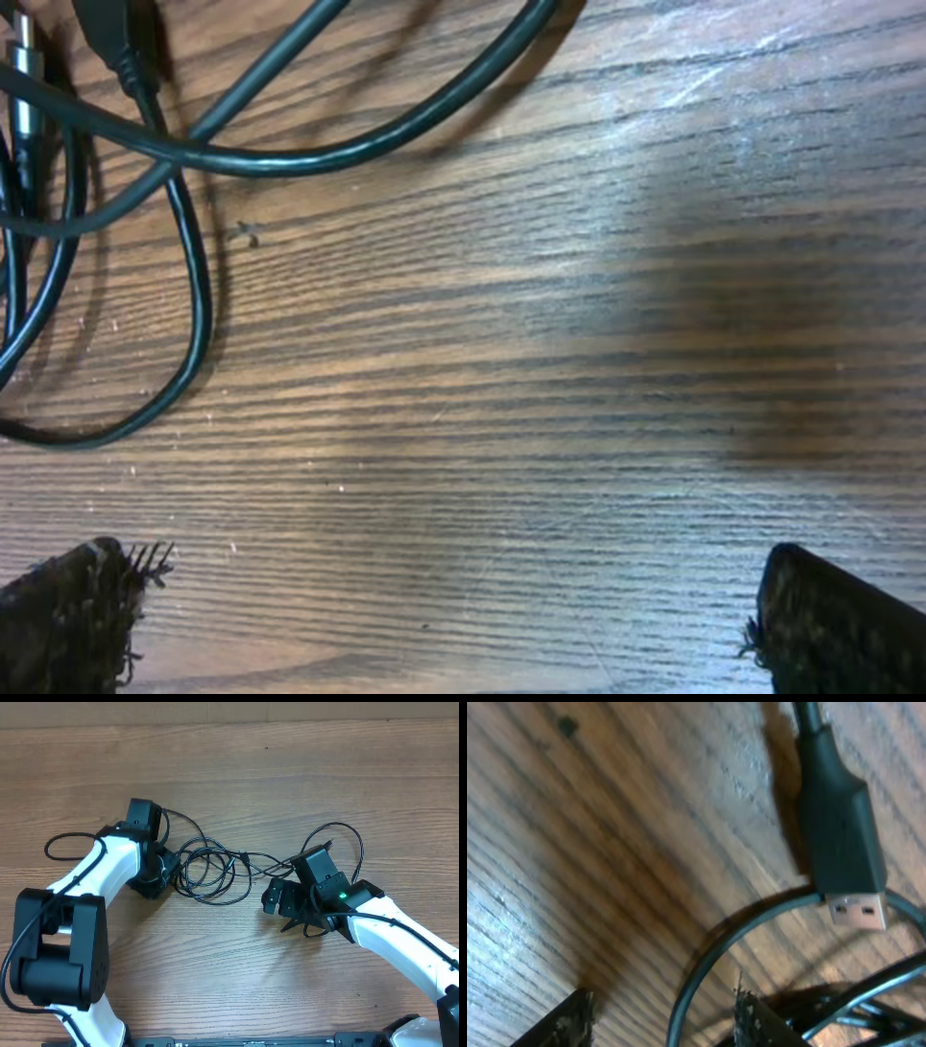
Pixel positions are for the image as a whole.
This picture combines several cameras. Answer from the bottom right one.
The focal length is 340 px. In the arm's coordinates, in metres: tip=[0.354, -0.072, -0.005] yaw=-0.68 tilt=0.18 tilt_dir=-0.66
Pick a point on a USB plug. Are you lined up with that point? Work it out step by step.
USB plug: at (844, 836)
Spot straight below the gripper: (662, 996)
Gap right in the image: about 0.039 m
Gap up in the image: about 0.051 m
Image right, in the arm's axes = (cos(yaw), sin(yaw)) = (cos(-0.68), sin(-0.68)) = (0.778, -0.629)
Image up, in the arm's axes = (-sin(yaw), cos(yaw)) = (0.629, 0.778)
Move = gap right * image right + gap up * image up = 0.039 * (0.778, -0.629) + 0.051 * (0.629, 0.778) = (0.062, 0.015) m
Target = tip + move = (0.354, -0.072) + (0.062, 0.015) = (0.416, -0.057) m
Length of the move = sqrt(0.062^2 + 0.015^2) = 0.064 m
Lined up (within 0.02 m)? 0.064 >= 0.02, so no
